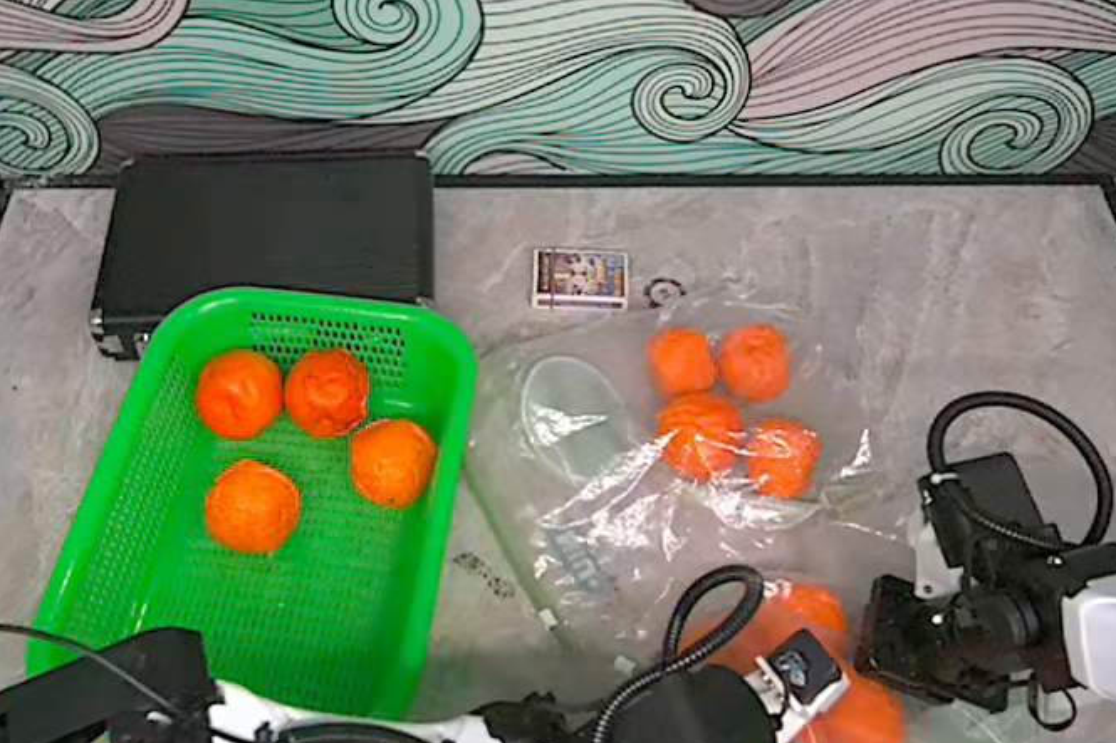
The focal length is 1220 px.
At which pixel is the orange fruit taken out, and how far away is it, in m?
(239, 393), 0.987 m
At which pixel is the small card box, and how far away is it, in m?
(564, 279), 1.135 m
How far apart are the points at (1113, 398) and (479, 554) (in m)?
0.577
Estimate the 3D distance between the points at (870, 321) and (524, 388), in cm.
33.9
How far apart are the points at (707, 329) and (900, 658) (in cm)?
35.8
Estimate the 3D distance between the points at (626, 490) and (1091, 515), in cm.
33.5
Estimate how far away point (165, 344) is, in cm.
99.8
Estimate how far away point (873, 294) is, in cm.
114.8
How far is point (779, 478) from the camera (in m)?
0.975
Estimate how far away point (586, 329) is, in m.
1.096
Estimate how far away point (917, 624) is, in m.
0.808
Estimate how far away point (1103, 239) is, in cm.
119.7
